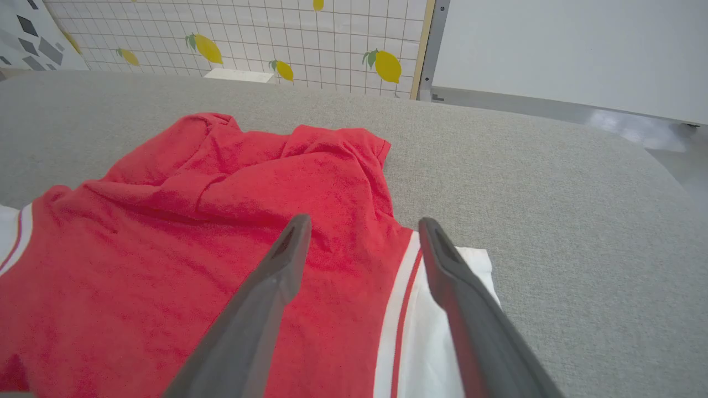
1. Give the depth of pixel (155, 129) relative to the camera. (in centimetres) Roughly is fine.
30 centimetres
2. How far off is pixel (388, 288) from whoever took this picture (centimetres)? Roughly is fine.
18 centimetres
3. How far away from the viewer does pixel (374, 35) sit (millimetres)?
774 millimetres
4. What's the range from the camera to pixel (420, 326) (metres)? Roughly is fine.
0.17 metres
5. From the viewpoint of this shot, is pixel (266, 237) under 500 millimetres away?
yes
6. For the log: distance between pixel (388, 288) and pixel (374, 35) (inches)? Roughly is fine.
31 inches
